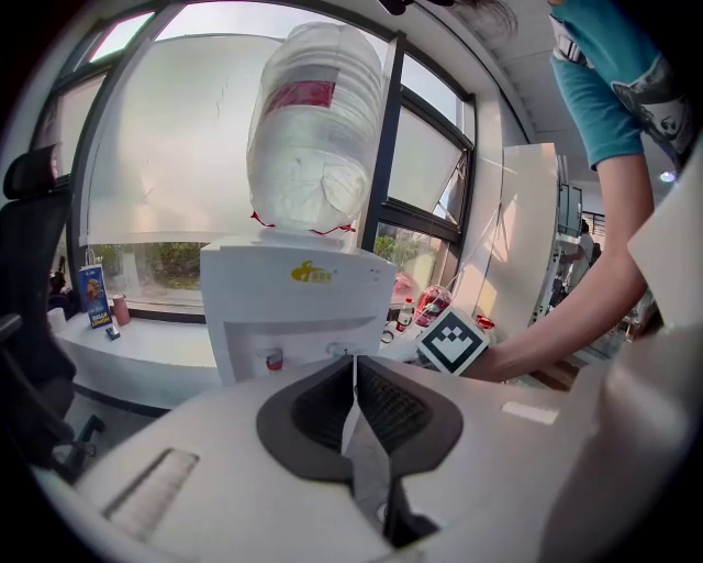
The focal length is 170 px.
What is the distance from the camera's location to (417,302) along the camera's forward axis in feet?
3.796

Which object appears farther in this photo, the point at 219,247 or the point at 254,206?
the point at 254,206

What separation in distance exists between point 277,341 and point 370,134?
1.300 ft

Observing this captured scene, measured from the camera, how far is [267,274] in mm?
192

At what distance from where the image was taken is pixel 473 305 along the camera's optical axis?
1.132 metres

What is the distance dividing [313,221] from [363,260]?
10.0 centimetres

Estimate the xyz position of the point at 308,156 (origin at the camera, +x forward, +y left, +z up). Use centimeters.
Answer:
(20.4, 6.6, 17.8)

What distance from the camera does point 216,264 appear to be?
0.539ft

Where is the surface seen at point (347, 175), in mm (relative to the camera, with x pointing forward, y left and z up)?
(252, 10, 175)

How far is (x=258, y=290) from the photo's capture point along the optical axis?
7.60 inches

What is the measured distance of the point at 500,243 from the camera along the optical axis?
95.9cm

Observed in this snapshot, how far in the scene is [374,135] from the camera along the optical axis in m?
0.265

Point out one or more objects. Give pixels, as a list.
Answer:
- water dispenser (296, 312)

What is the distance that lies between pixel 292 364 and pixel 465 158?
1782mm

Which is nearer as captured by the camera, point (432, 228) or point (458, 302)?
point (432, 228)

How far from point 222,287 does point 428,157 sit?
4.453 ft

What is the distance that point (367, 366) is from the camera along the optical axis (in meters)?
0.090

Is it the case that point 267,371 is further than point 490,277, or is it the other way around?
point 490,277
